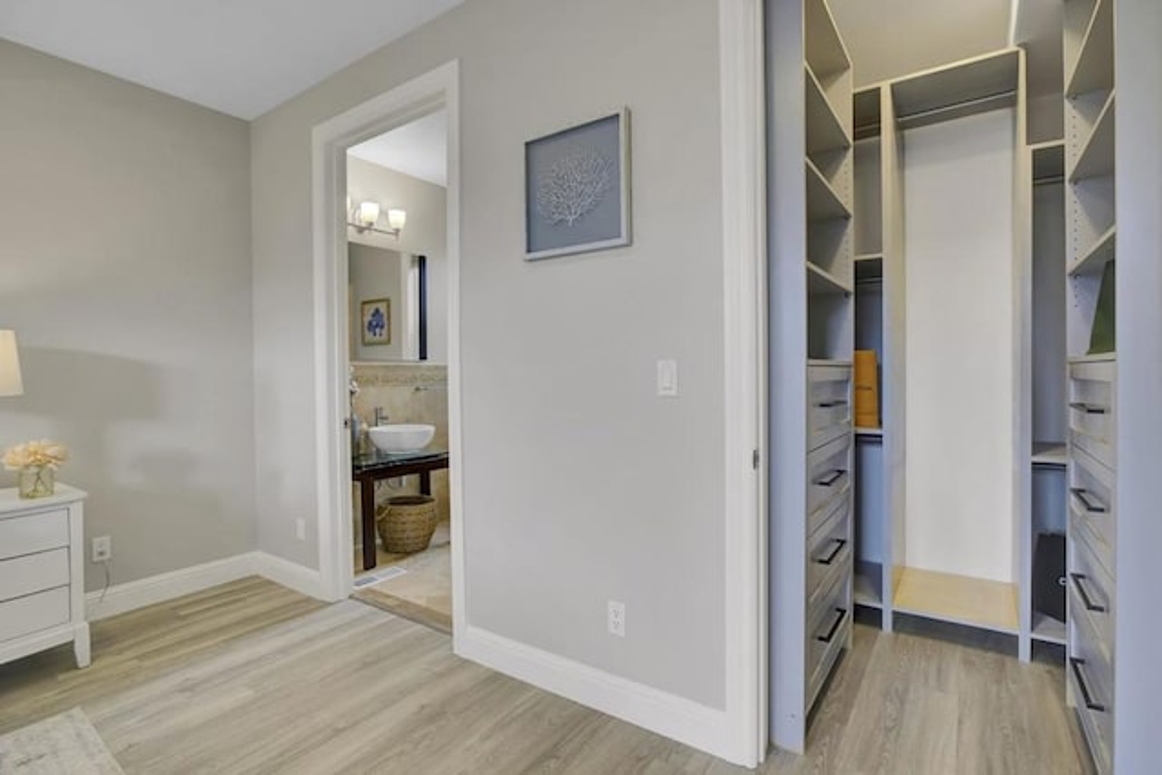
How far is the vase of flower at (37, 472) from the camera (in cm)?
216.4
